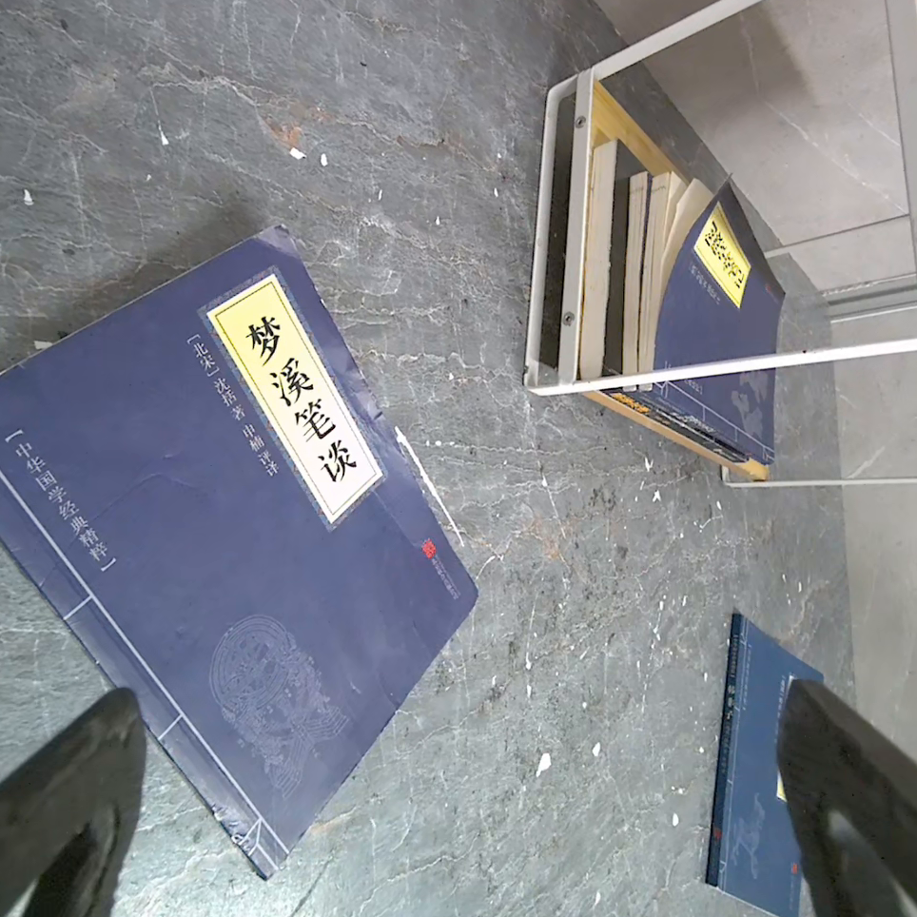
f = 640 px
tool tip to the yellow label at (272, 351): 18.4 centimeters
the navy book at (184, 470) sideways distance from gripper: 9.7 centimeters to the left
